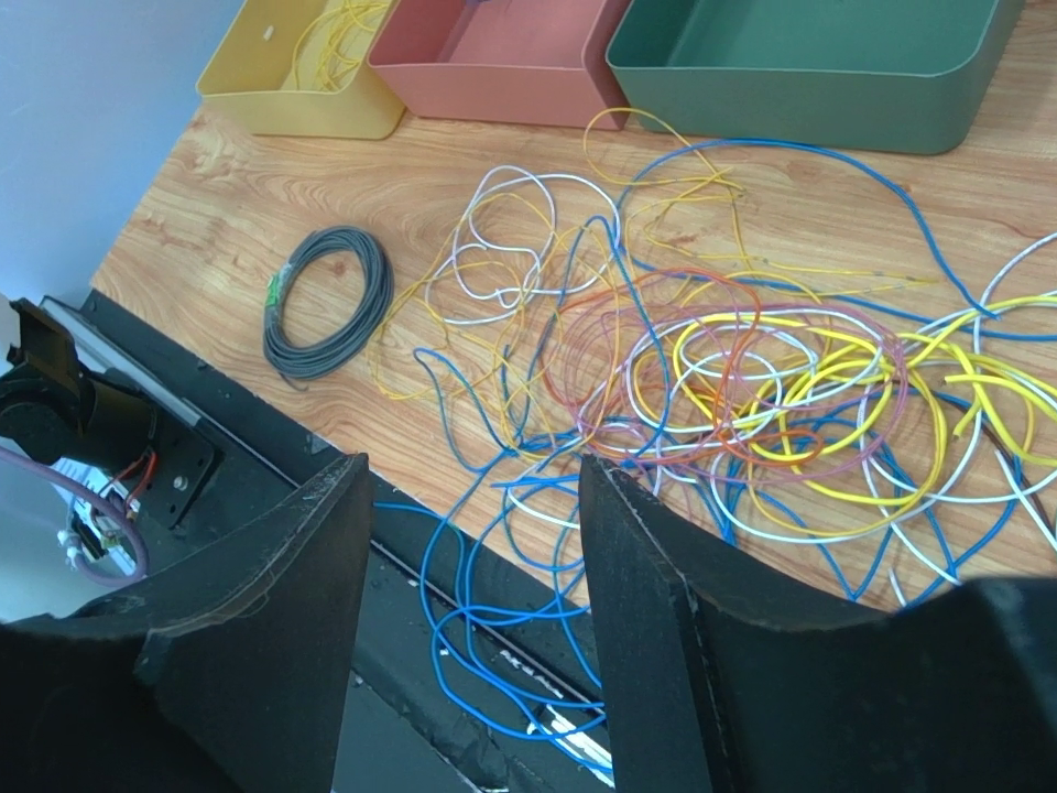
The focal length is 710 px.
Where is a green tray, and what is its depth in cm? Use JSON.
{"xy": [734, 47], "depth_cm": 43.0}
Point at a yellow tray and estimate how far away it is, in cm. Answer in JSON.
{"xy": [270, 95], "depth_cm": 58.2}
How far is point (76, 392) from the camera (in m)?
0.497
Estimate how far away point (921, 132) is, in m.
0.335
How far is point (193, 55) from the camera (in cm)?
79.5
